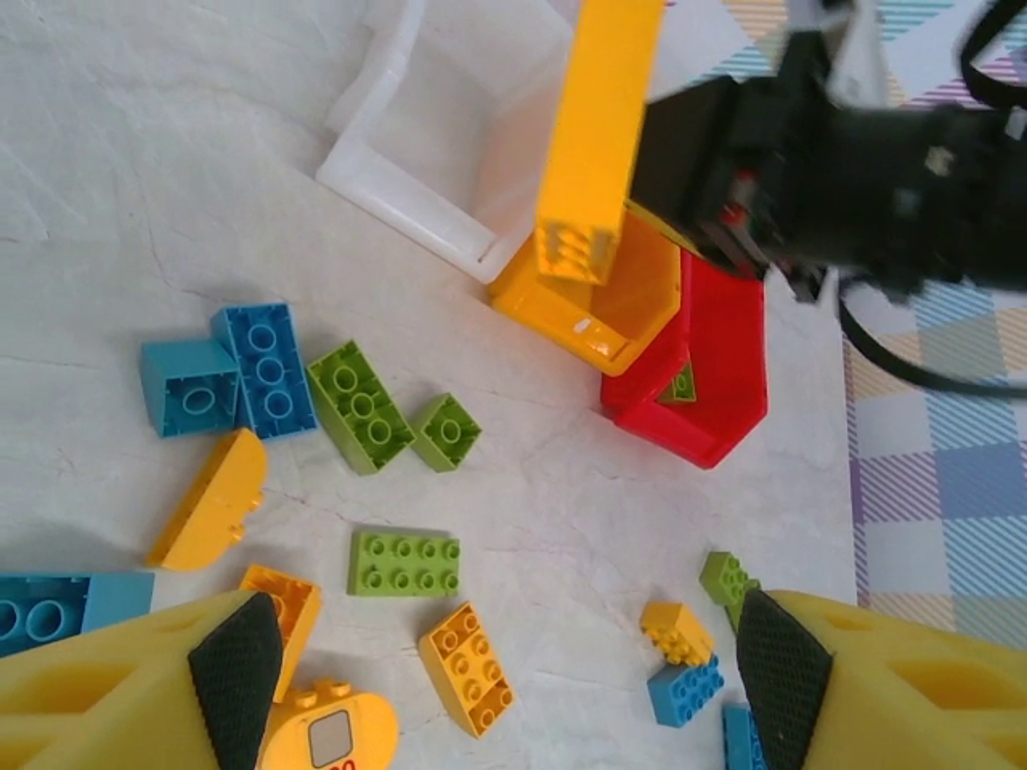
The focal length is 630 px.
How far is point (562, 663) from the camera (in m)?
0.404
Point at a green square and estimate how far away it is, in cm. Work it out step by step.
Pixel: (393, 562)
Edge pixels: (403, 533), (403, 595)
Size in the image = 595 - 533 = 62 px
Real size: about 3.2 cm
Distance from the camera = focal length * real size / size in the image = 630 * 3.2 / 62 = 32.5 cm
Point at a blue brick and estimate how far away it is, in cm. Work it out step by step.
Pixel: (259, 336)
Edge pixels: (248, 307), (280, 435)
Size in the image = sqrt((280 - 248)^2 + (435 - 307)^2) = 132 px
Real size: about 6.1 cm
Distance from the camera = focal length * real size / size in the image = 630 * 6.1 / 132 = 29.1 cm
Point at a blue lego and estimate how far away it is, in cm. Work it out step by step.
Pixel: (190, 376)
Edge pixels: (186, 340), (197, 432)
Size in the image = sqrt((197 - 186)^2 + (432 - 340)^2) = 93 px
Real size: about 4.1 cm
Distance from the camera = focal length * real size / size in the image = 630 * 4.1 / 93 = 27.8 cm
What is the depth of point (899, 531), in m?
0.786
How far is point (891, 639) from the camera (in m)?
0.071
